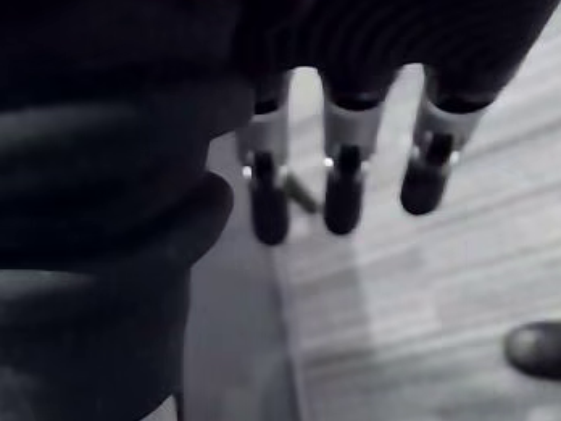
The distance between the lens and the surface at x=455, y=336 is 53.8 centimetres.
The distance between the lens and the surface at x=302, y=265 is 67.2 centimetres.
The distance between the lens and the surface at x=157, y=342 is 6.8 centimetres.
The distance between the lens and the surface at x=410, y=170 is 16.3 centimetres.
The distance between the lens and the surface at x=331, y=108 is 13.0 centimetres.
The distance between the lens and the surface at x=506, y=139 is 56.9 centimetres.
